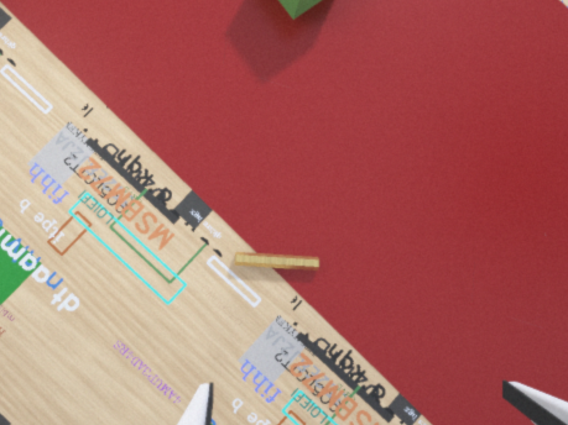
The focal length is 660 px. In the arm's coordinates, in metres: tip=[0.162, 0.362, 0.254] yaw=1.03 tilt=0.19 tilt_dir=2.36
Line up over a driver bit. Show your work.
Driver bit: at (276, 261)
Going straight down, the gripper lands at: (263, 339)
Offset right in the picture ≈ 0.008 m
Offset up in the picture ≈ 0.048 m
Picture right, in the arm's axes = (cos(yaw), sin(yaw)) = (cos(1.03), sin(1.03)) = (0.515, 0.857)
Picture up, in the arm's axes = (-sin(yaw), cos(yaw)) = (-0.857, 0.515)
Move = offset right × picture right + offset up × picture up = 0.008 × (0.515, 0.857) + 0.048 × (-0.857, 0.515) = (-0.037, 0.032) m
New position = tip + move = (0.162, 0.362) + (-0.037, 0.032) = (0.125, 0.394) m
Length of the move = √((-0.037)² + 0.032²) = 0.049 m
Lined up before moving (within 0.02 m)? 0.049 ≥ 0.02, so no
